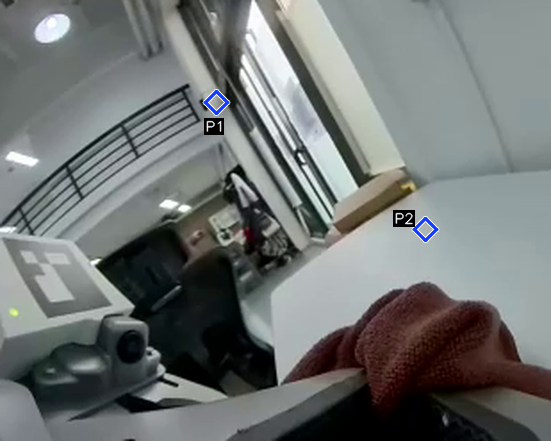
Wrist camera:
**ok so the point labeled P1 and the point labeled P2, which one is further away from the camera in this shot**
point labeled P1

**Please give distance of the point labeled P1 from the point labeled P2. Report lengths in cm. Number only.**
402.0

